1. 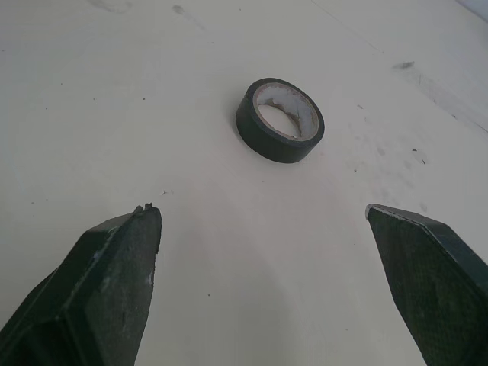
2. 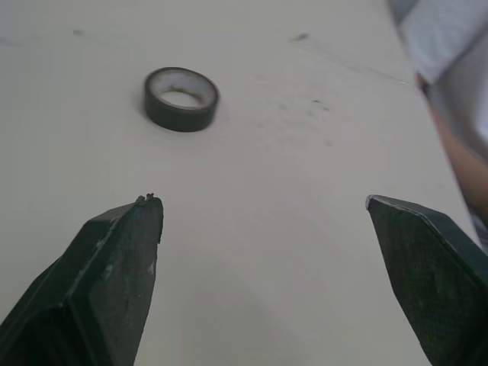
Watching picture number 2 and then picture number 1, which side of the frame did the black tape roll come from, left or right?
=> Left
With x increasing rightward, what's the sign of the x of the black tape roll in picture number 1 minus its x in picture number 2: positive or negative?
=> Positive
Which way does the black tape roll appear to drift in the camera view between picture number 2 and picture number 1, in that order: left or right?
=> Right
